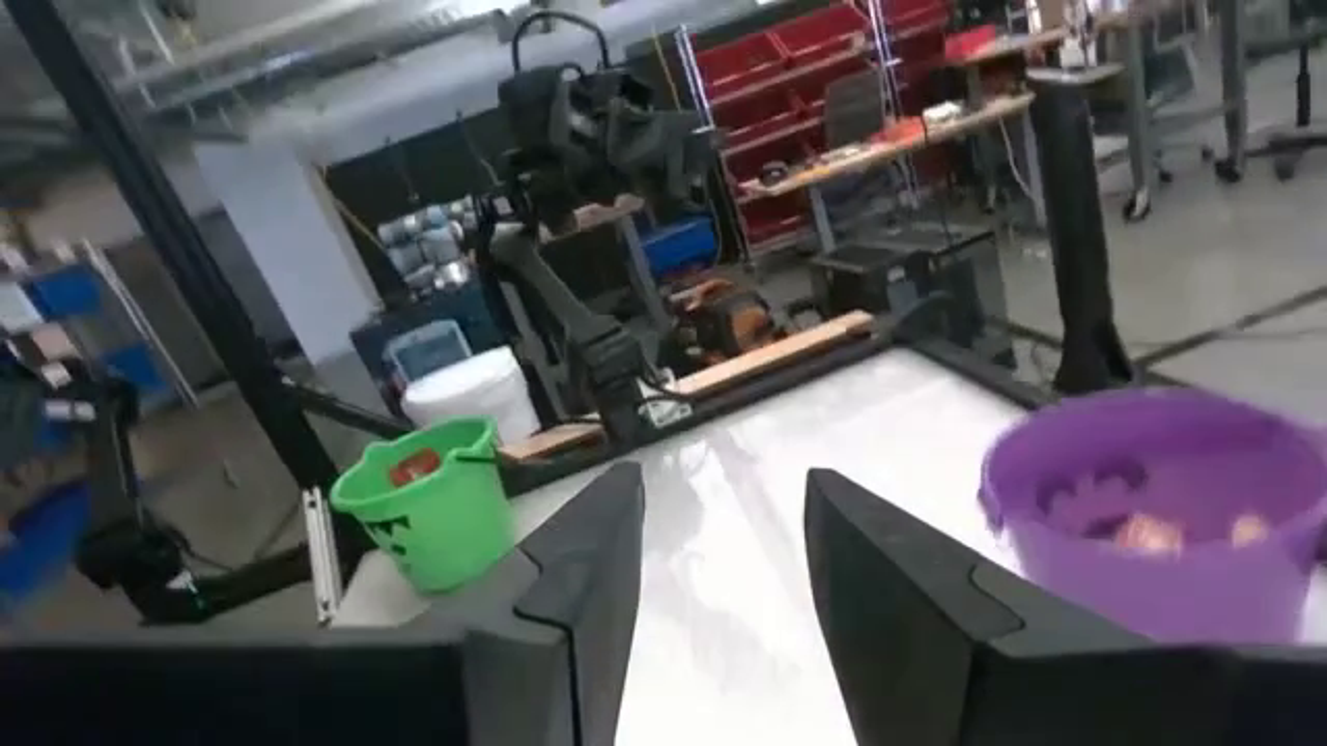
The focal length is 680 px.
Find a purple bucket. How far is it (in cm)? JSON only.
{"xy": [1172, 454], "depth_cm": 38.8}
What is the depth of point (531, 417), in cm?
272.7
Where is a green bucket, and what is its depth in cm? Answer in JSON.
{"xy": [436, 521], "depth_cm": 62.3}
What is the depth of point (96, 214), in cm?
397.3
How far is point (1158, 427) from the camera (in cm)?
39.0
